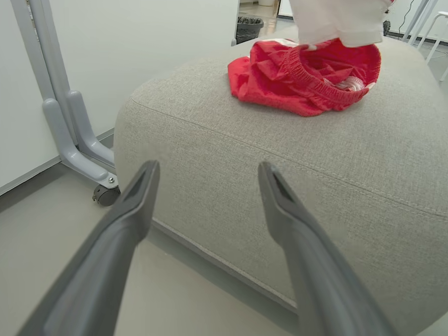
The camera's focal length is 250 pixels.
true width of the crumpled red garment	9.1 centimetres
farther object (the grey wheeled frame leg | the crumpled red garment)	the grey wheeled frame leg
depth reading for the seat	27.6 centimetres
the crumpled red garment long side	21.4 centimetres
